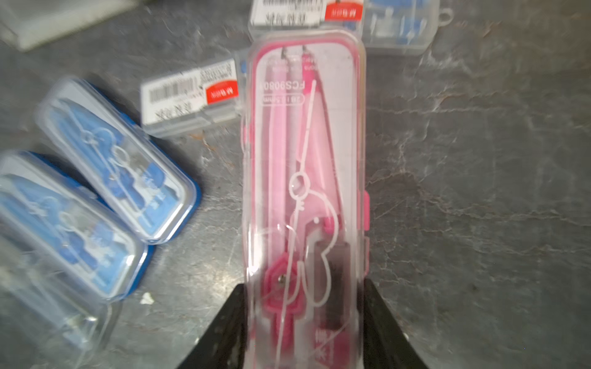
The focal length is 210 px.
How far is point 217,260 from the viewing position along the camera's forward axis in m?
0.150

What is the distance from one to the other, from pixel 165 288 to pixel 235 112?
133mm

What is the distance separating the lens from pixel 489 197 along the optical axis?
0.410ft

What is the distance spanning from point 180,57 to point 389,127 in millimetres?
178

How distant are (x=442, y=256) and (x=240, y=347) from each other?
0.121 meters

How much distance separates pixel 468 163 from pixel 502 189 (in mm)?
23

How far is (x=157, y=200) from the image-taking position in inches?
5.88

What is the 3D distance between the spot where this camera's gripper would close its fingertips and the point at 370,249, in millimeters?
59

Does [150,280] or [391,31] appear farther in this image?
[150,280]

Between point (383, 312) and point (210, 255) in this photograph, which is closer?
point (383, 312)

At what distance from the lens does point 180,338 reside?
0.148 meters

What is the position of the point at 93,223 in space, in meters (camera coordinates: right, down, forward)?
(-0.159, 0.032, 0.160)

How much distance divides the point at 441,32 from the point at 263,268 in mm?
177

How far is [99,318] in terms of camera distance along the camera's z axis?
0.533ft

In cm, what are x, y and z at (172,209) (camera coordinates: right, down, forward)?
(-9.0, 2.0, 14.7)

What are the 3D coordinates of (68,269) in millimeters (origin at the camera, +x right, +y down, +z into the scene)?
(-177, 64, 159)

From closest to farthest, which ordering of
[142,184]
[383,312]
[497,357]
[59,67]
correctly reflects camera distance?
[383,312], [497,357], [142,184], [59,67]

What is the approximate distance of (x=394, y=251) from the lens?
0.428ft

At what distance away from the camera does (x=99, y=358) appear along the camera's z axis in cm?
15.8

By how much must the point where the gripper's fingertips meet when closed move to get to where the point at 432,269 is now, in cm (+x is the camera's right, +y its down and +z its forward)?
(7.9, 0.0, 3.0)

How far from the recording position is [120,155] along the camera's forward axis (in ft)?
0.518

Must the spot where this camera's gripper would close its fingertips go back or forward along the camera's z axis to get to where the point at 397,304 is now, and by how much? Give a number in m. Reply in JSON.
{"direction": "forward", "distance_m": 0.032}

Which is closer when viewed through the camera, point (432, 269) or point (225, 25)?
point (432, 269)

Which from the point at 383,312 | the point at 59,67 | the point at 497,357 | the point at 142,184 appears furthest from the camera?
the point at 59,67

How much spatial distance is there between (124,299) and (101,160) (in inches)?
4.00

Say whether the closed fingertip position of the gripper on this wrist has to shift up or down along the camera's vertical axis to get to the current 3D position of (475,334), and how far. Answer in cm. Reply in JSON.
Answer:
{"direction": "down", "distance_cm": 3.1}

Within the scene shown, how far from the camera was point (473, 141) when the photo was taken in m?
0.130
